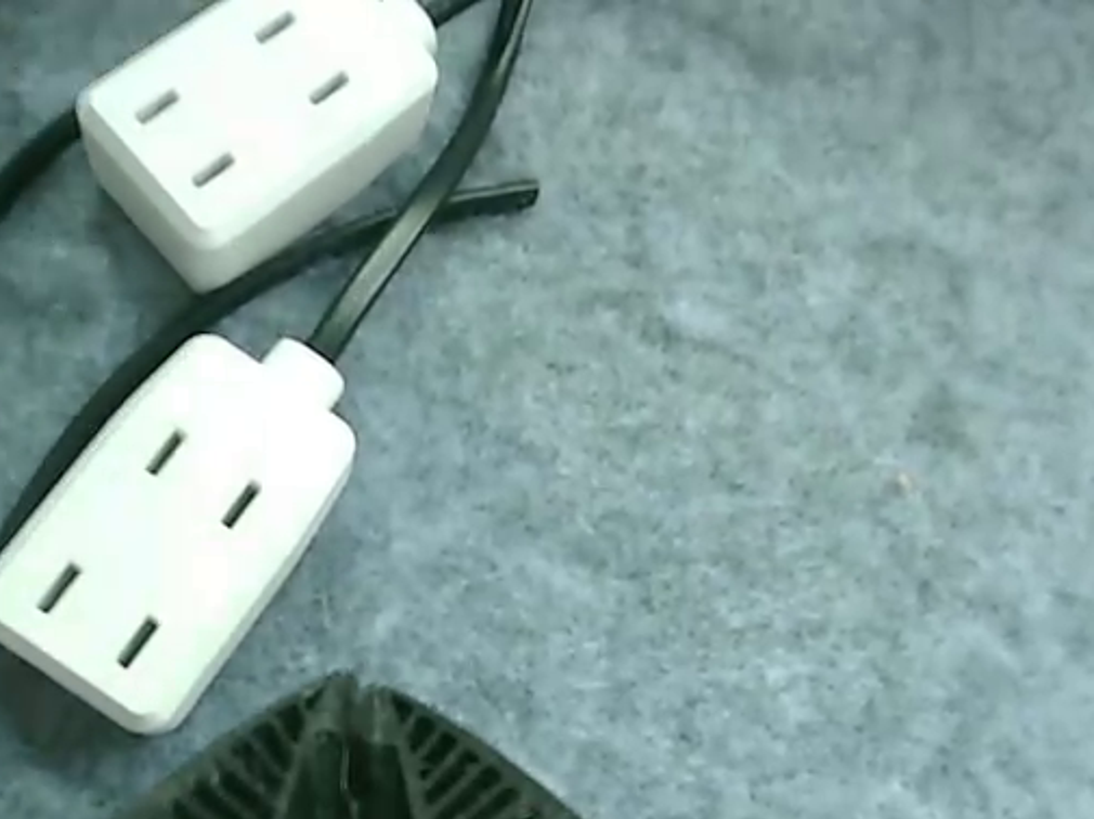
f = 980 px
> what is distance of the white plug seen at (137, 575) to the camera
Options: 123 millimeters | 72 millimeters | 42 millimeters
123 millimeters
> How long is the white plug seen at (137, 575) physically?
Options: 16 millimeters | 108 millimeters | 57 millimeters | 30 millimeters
57 millimeters
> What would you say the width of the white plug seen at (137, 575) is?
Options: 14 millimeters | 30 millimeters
30 millimeters
